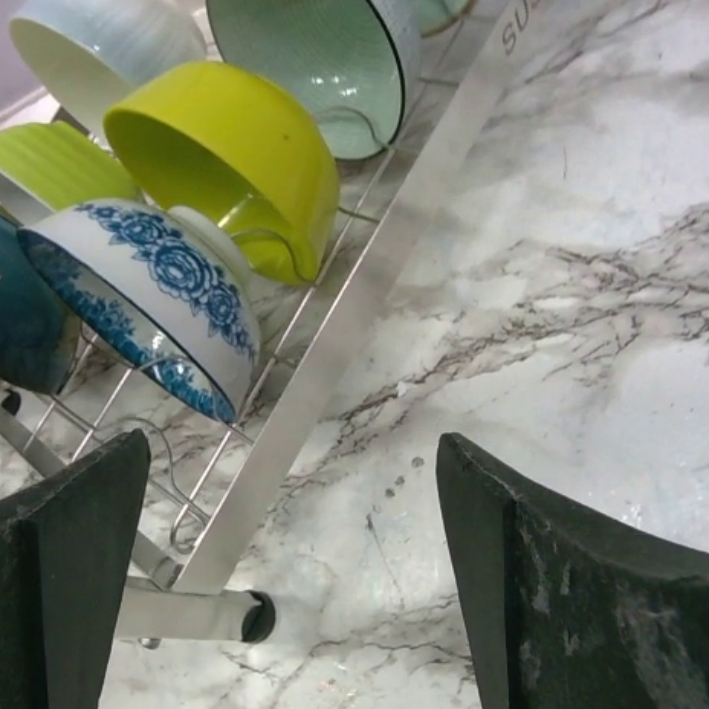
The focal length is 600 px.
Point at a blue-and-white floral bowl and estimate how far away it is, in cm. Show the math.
Location: (152, 275)
Opposite edges: (68, 208), (256, 364)
Apparent span = √((256 - 68)² + (364 - 208)²) = 244 px
Physical span ≈ 9.3 cm
Depth = focal length × physical span / apparent span = 600 × 9.3 / 244 = 22.9 cm
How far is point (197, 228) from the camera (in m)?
0.24
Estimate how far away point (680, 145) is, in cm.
26.7
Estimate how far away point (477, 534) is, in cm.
11.3
